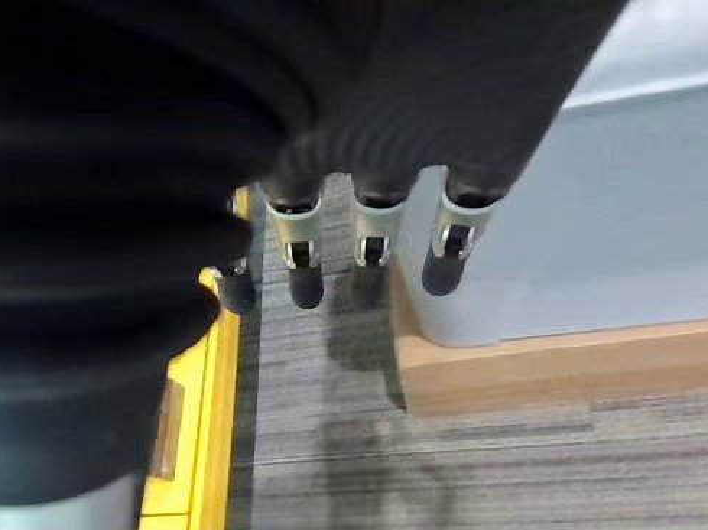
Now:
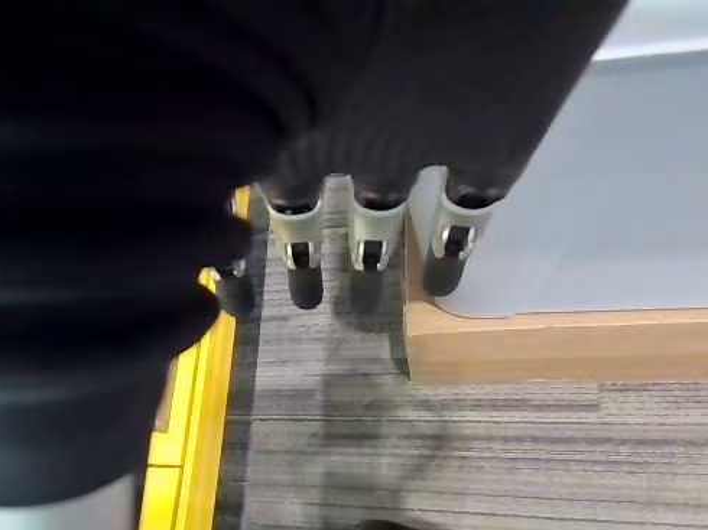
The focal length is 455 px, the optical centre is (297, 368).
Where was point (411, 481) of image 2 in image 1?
[417, 515]
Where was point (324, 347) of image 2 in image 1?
[321, 388]
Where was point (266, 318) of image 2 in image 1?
[263, 364]
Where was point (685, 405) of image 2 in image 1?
[674, 418]
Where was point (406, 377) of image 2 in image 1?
[403, 411]
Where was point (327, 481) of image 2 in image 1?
[333, 522]
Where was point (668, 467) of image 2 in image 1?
[666, 480]
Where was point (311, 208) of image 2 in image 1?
on the gripper
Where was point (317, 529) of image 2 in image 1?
out of view
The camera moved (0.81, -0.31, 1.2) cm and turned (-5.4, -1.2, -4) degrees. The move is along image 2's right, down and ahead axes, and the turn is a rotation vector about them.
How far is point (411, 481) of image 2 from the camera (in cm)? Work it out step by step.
Match in image 1: (417, 515)
Lens distortion: small
Without the rotation = (417, 515) rotated by (5.4, 1.2, 4) degrees = (415, 478)
Parallax in x = 415 − 411 = 4 px, too small to triangulate
Depth ≈ 60.8 cm
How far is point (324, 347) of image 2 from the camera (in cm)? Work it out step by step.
Match in image 1: (321, 388)
Lens distortion: small
Without the rotation = (321, 388) rotated by (5.4, 1.2, 4) degrees = (331, 347)
Parallax in x = 331 − 324 = 7 px, too small to triangulate
Depth ≈ 67.1 cm
